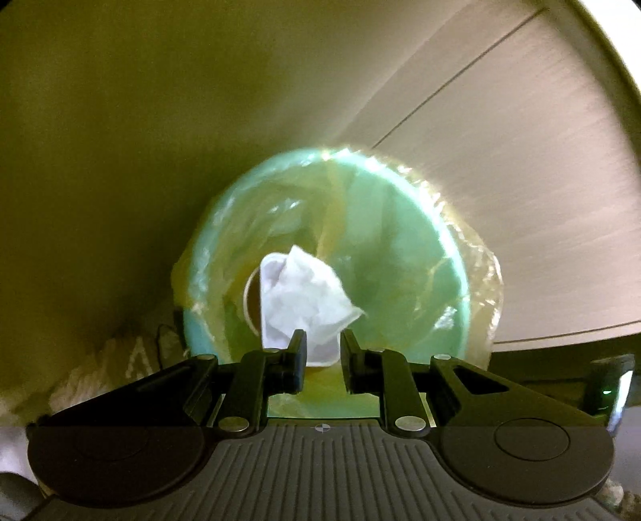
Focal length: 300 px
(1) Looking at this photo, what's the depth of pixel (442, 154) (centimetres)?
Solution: roughly 30.9 centimetres
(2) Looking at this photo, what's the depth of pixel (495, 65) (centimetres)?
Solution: roughly 19.0 centimetres
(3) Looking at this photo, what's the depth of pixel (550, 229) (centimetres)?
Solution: roughly 26.4 centimetres
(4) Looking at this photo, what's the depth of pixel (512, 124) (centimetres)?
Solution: roughly 22.3 centimetres
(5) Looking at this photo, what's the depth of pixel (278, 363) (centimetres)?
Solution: roughly 9.8 centimetres
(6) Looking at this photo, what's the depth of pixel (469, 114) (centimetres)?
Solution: roughly 24.9 centimetres
